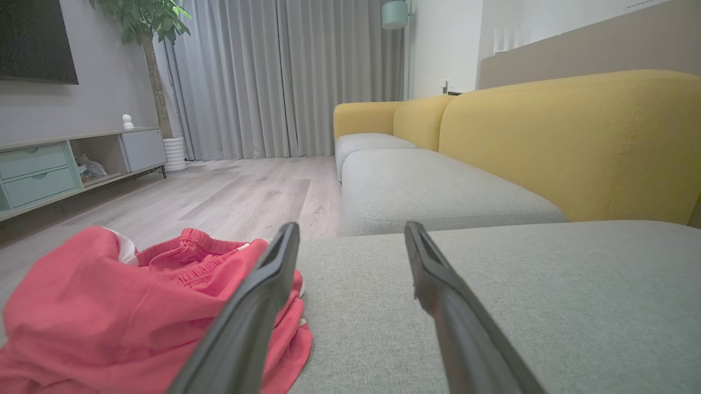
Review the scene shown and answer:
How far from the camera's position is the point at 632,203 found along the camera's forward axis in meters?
0.625

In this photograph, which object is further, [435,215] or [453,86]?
[453,86]

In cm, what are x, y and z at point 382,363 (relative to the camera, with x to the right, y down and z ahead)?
(2.7, 12.9, 22.1)

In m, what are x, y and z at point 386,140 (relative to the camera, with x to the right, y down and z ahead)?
(0.272, -0.513, 2.008)

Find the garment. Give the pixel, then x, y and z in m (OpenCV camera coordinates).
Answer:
[126,306], at (-0.136, 0.060, 0.158)

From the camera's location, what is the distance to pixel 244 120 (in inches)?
136.07

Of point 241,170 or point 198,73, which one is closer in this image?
point 241,170

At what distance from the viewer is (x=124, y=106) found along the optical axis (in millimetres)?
2478

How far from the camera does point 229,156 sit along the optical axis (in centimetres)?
356.9

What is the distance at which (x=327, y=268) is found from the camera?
360mm

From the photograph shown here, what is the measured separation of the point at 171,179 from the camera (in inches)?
100.94

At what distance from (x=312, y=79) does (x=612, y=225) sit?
11.394 feet

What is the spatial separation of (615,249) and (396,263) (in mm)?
331

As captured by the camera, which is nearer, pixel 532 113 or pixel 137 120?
pixel 532 113

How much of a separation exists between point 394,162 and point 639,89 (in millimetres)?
751

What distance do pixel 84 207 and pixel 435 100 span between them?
8.364ft

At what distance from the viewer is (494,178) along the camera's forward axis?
917 millimetres

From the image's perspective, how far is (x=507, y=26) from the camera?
5.332ft
